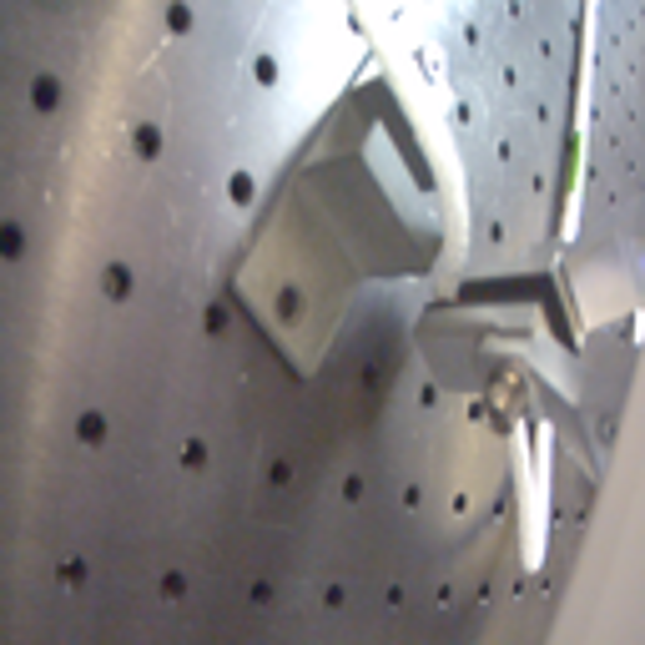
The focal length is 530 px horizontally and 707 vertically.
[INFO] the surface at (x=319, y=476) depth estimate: 5in
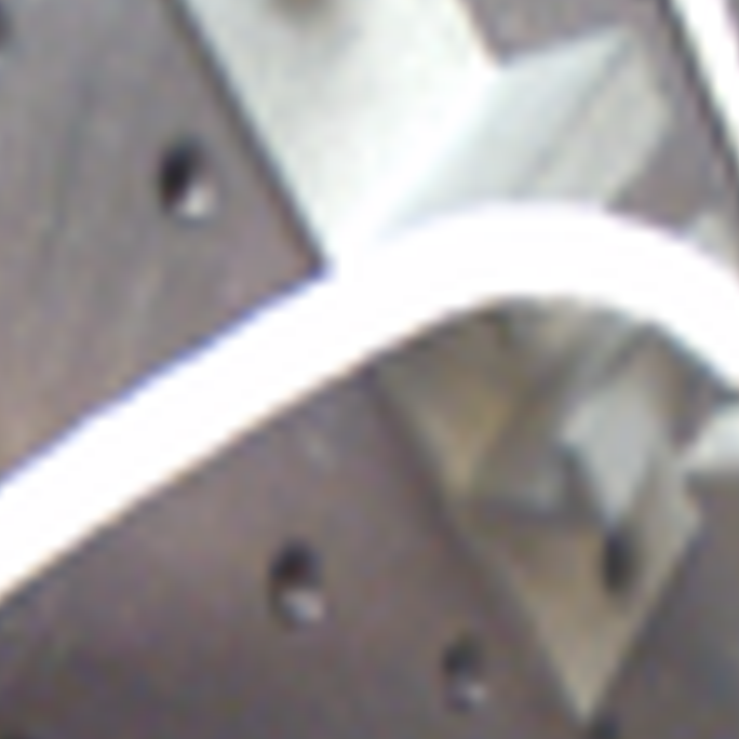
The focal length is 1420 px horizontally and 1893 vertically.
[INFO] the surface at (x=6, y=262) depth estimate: 5in
